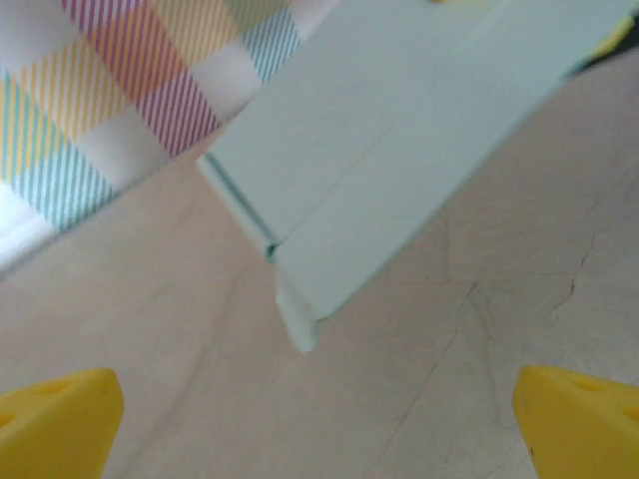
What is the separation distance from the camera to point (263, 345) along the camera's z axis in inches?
10.95

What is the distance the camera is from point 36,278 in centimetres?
44.5

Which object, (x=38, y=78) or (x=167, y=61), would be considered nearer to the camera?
(x=38, y=78)

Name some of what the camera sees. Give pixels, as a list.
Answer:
- paper box (399, 131)

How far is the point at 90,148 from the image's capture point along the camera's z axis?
494 mm

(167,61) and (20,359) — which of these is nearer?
(20,359)

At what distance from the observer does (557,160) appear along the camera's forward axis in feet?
0.987

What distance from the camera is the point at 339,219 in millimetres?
148

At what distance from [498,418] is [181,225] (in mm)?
339

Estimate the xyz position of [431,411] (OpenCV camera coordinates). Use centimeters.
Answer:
(6.4, 9.3, 21.2)

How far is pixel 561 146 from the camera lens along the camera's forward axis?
30.9 centimetres

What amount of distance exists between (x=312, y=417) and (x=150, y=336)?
163 millimetres

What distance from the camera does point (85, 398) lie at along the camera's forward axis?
0.080 meters

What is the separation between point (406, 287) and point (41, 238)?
0.480m

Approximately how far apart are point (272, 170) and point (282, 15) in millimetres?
488

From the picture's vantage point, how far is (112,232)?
456mm

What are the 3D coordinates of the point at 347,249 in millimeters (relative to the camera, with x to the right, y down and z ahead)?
(12, 3, 140)

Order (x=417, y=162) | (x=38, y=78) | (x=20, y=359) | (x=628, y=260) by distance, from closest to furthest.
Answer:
1. (x=417, y=162)
2. (x=628, y=260)
3. (x=20, y=359)
4. (x=38, y=78)
